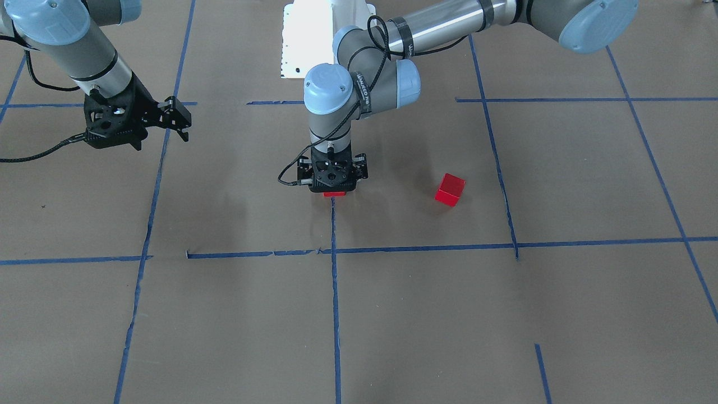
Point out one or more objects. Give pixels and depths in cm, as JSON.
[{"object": "red block tilted", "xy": [449, 192], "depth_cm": 84.9}]
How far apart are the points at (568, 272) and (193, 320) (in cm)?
79.2
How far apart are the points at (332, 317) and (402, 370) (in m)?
0.17
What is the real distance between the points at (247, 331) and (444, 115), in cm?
69.5
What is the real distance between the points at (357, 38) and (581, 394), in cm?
79.6
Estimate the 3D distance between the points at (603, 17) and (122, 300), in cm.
102.3
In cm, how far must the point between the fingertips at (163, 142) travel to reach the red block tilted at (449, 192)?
59.4
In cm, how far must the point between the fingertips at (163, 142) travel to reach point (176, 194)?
16.1
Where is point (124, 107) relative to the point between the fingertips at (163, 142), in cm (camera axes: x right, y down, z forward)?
2.5, -2.7, -16.6
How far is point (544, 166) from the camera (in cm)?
94.7
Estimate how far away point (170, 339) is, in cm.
75.0
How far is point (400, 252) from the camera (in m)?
0.84
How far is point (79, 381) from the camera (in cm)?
71.9
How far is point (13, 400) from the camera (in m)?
0.70
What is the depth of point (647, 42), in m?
1.13
